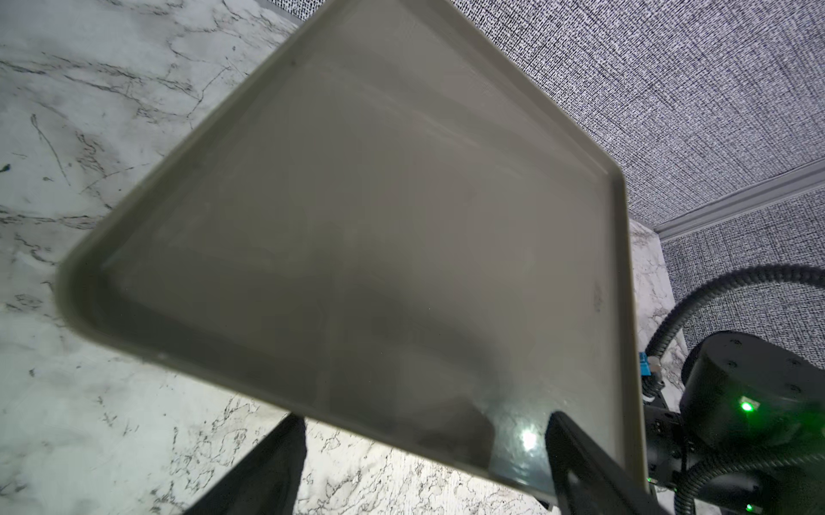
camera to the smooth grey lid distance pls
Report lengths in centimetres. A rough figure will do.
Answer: 11
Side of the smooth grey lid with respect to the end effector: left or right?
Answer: left
